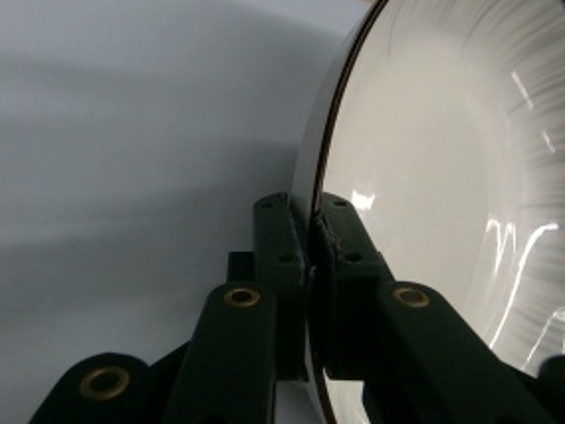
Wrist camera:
> The plate at (454,163) to pixel (447,50), how far in inches? Answer in JSON.
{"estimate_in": 2.0}
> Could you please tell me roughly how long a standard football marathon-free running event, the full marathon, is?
About 42 kilometres
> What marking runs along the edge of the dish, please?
A thin dark line
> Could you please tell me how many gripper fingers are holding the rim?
Two
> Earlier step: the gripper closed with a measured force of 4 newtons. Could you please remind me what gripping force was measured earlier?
The measured gripping force was 4 newtons.
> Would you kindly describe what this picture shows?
A black two-fingered gripper is grasping the dark-edged rim of a shiny, pale dish above a plain bluish-grey surface.
> Give the range difference of the plate at (454,163) relative to pixel (127,318). I need it in inches. Answer in JSON.
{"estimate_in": 2.0}
